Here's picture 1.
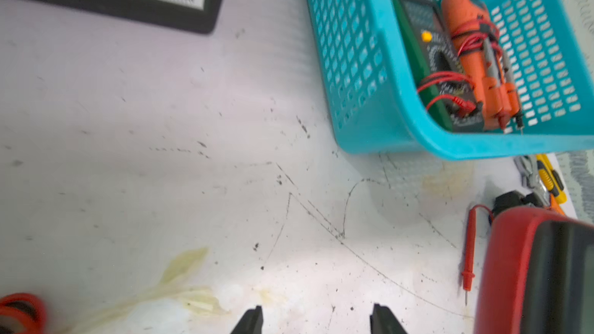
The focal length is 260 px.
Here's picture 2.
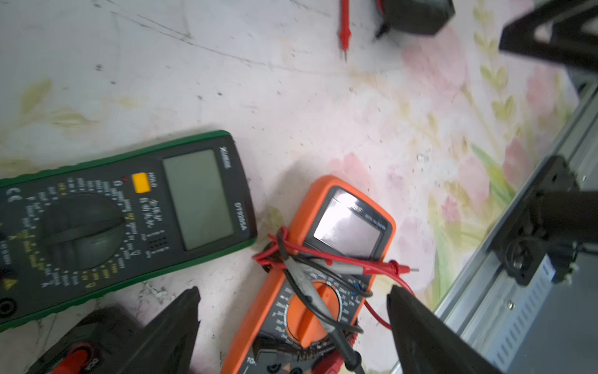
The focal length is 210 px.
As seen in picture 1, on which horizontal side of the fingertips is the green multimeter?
right
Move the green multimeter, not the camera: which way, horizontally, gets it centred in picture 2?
right
